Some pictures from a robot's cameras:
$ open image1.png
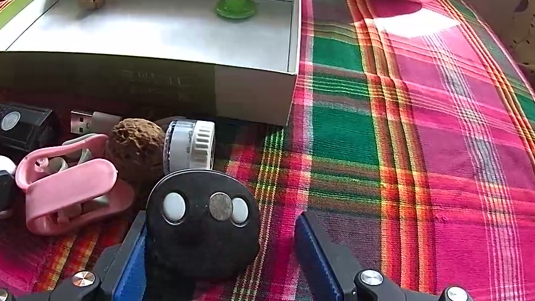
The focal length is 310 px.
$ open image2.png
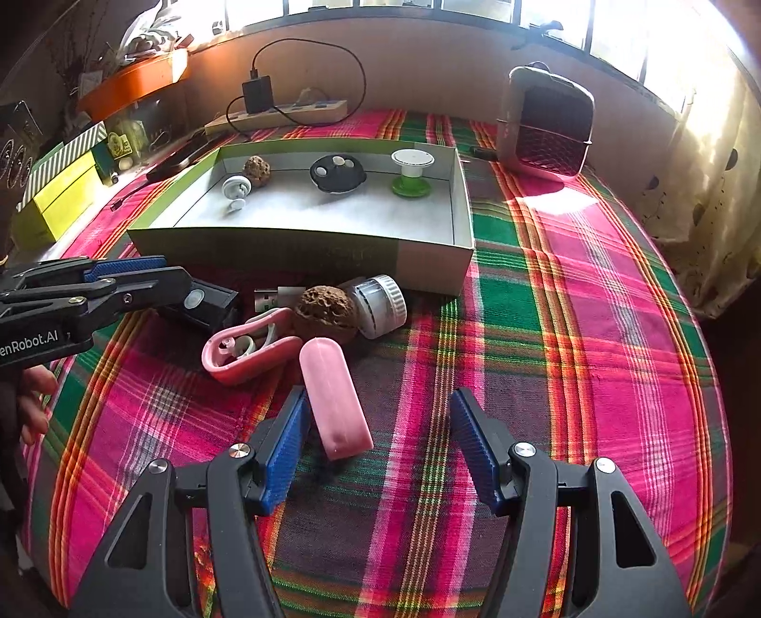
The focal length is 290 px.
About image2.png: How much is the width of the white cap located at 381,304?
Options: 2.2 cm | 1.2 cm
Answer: 2.2 cm
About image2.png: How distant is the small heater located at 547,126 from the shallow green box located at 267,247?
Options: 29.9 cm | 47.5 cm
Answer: 29.9 cm
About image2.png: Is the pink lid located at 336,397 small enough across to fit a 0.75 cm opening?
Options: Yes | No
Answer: No
